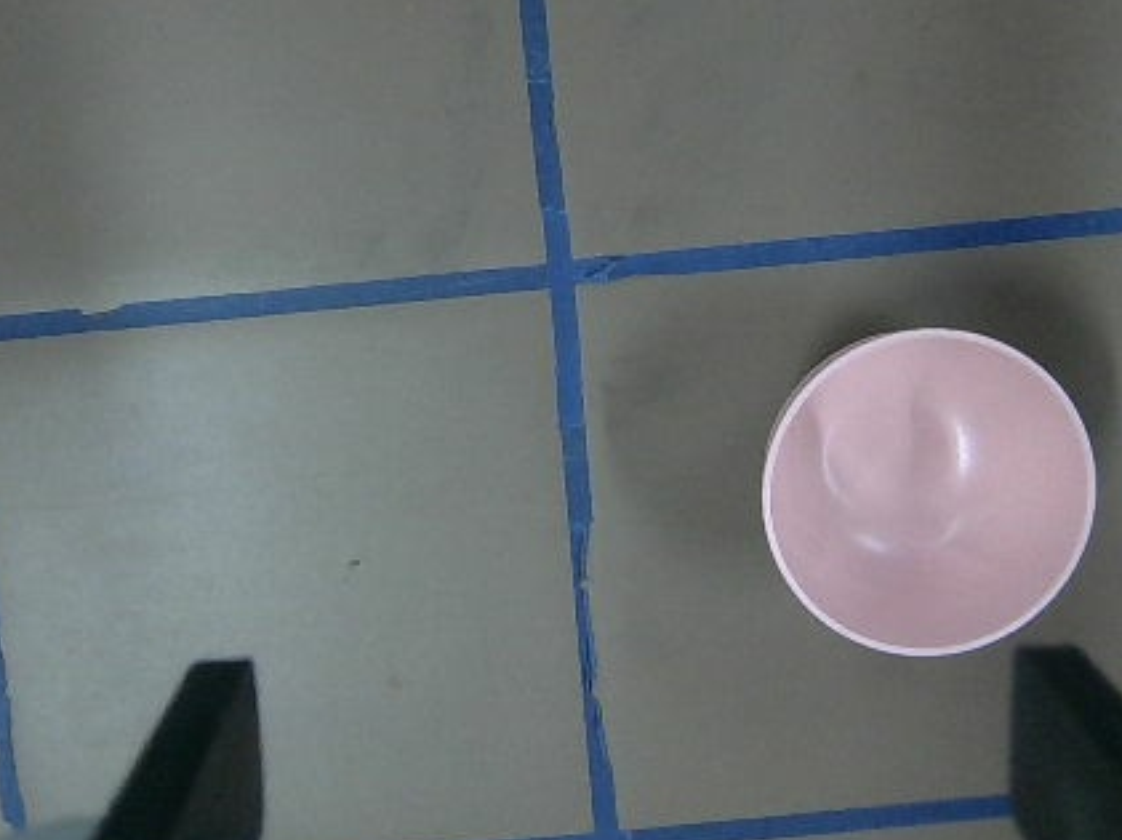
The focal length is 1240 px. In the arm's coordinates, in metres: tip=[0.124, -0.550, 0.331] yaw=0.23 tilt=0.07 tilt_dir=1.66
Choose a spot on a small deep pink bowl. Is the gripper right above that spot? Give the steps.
Small deep pink bowl: pixel (928, 492)
Spot straight below the gripper: (566, 355)
Gap right in the picture ≈ 0.143 m
Gap up in the picture ≈ -0.058 m
Picture right, in the arm's axes = (cos(yaw), sin(yaw)) = (cos(0.23), sin(0.23)) = (0.974, 0.228)
Picture up, in the arm's axes = (-sin(yaw), cos(yaw)) = (-0.228, 0.974)
Move = gap right × picture right + gap up × picture up = 0.143 × (0.974, 0.228) + (-0.058) × (-0.228, 0.974) = (0.153, -0.024) m
New position = tip + move = (0.124, -0.550) + (0.153, -0.024) = (0.277, -0.574) m
Length of the move = √(0.153² + (-0.024)²) = 0.155 m
Lined up (within 0.02 m)? 0.155 ≥ 0.02, so no
